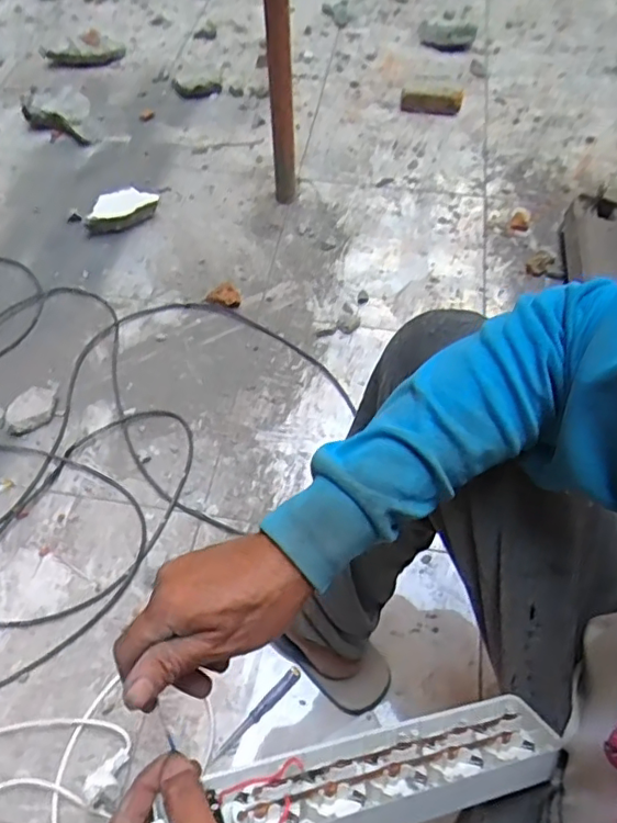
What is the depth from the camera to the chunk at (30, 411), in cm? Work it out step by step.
Opposite edges: (5, 427), (57, 392)
True size across the view ≈ 9.7 cm
Size in the image = √((57 − 5)² + (427 − 392)²) = 63 px
Focal length ≈ 620 px
Distance = focal length × true size ÷ size in the image = 620 × 9.7 ÷ 63 = 95.5 cm
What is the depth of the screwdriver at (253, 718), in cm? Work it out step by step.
Opposite edges: (299, 669), (205, 770)
True size across the view ≈ 16.5 cm
Size in the image = √((299 − 205)² + (770 − 669)²) = 138 px
Distance = focal length × true size ÷ size in the image = 620 × 16.5 ÷ 138 = 74.1 cm
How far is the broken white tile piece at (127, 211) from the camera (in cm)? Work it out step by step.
Opposite edges: (84, 220), (159, 200)
True size across the view ≈ 15.1 cm
Size in the image = √((159 − 84)² + (220 − 200)²) = 78 px
Distance = focal length × true size ÷ size in the image = 620 × 15.1 ÷ 78 = 120.0 cm
